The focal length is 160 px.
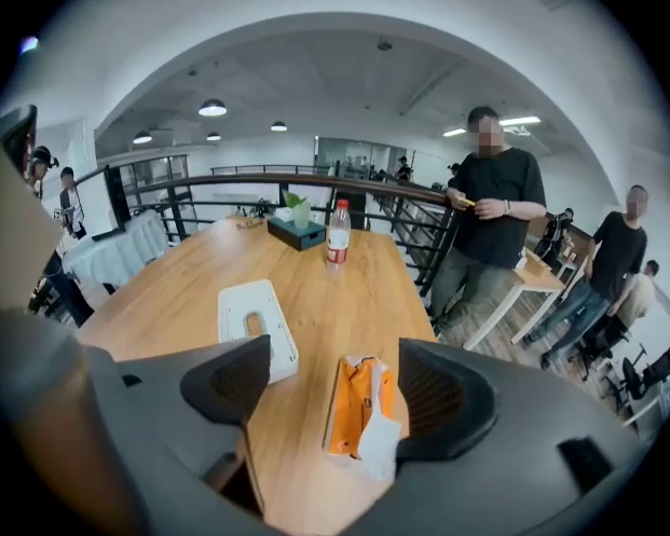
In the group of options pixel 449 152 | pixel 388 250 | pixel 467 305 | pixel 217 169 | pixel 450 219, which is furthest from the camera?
pixel 217 169

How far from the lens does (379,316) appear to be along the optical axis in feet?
1.33

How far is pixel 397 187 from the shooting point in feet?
3.24

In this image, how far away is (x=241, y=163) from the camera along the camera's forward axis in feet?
18.81

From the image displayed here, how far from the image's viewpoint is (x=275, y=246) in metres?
0.65

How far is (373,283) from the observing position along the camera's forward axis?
518 mm

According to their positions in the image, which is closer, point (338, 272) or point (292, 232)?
point (338, 272)

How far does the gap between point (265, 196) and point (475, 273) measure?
26.022ft

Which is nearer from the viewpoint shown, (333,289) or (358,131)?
(333,289)

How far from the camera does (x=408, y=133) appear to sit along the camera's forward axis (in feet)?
14.84

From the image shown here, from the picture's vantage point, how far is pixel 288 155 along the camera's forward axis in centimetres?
562.4

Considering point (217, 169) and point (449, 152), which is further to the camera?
point (217, 169)

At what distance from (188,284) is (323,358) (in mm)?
469

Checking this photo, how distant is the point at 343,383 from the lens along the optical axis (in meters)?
0.25

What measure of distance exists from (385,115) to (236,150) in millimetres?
6102

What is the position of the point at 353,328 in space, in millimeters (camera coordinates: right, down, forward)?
(43, 143, 370)

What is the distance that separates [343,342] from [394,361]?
4.55 inches

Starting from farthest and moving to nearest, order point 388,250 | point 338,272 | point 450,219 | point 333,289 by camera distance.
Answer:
point 450,219 > point 388,250 > point 338,272 > point 333,289

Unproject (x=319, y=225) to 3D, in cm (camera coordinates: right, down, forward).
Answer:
(-6.6, -18.4, 69.4)

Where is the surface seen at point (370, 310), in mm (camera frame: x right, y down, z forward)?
(95, 113, 422)

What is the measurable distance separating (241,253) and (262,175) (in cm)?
78.2

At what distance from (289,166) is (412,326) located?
7366 mm

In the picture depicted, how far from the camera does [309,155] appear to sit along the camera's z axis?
18.397ft
